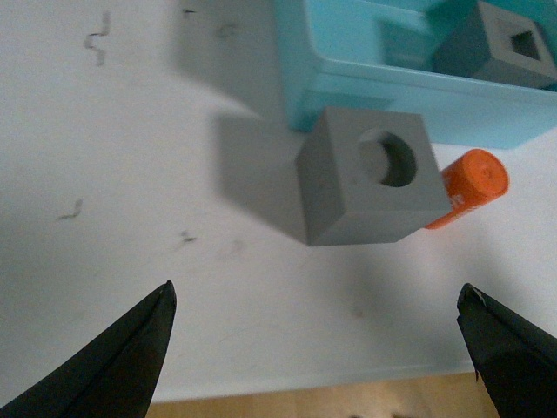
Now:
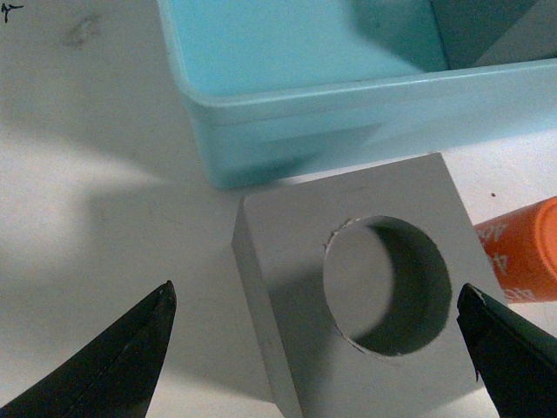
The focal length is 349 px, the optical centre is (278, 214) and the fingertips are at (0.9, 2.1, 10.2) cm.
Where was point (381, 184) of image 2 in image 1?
[389, 119]
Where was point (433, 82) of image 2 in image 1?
[428, 76]
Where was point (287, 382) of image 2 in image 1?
[331, 202]
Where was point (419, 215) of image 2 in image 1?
[405, 136]
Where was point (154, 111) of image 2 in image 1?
[261, 80]
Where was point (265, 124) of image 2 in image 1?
[339, 79]
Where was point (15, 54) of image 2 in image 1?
[189, 34]
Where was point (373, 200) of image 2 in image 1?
[384, 125]
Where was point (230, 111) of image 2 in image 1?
[328, 64]
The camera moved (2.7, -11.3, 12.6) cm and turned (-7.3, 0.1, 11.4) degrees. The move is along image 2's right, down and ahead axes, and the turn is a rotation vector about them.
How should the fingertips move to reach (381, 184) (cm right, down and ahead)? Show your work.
Same point in image 1: (389, 119)
Lens distortion: small
Corrected for the turn = (389, 119) rotated by (7.3, -0.1, -11.4) degrees = (367, 48)
Disparity in y = 48 - 184 = -136 px
Pixels from centre = 48 - 214 = -166 px
Depth = (focal length × move down - pixels from centre × move ahead) / disparity = (349 × (-11.3) - (-166) × 12.6) / (-136) = (-3943.7 - (-2091.6)) / (-136) = -1852.1 / (-136) = 13.6 cm
Right of the camera = (x - centre x) × depth / focal length = (381 - 278) × 13.6 / 349 = 4.0 cm
Down from the camera = (y - centre y) × depth / focal length = (184 - 214) × 13.6 / 349 = -1.2 cm
From the fingertips = (right, down, depth) - fingertips = (4.0, -1.2, 13.6) - (0.9, 2.1, 10.2) = (3.1, -3.3, 3.4) cm
Between the fingers? no
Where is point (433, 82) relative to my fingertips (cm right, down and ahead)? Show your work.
Same point in image 1: (428, 76)
Lens distortion: small
Corrected for the turn = (428, 76) rotated by (7.3, -0.1, -11.4) degrees = (401, -8)
Disparity in y = -8 - 82 = -90 px
Pixels from centre = -8 - 214 = -222 px
Depth = (focal length × move down - pixels from centre × move ahead) / disparity = (349 × (-11.3) - (-222) × 12.6) / (-90) = (-3943.7 - (-2797.2)) / (-90) = -1146.5 / (-90) = 12.7 cm
Right of the camera = (x - centre x) × depth / focal length = (433 - 278) × 12.7 / 349 = 5.6 cm
Down from the camera = (y - centre y) × depth / focal length = (82 - 214) × 12.7 / 349 = -4.8 cm
From the fingertips = (right, down, depth) - fingertips = (5.6, -4.8, 12.7) - (0.9, 2.1, 10.2) = (4.7, -6.9, 2.5) cm
Between the fingers? no
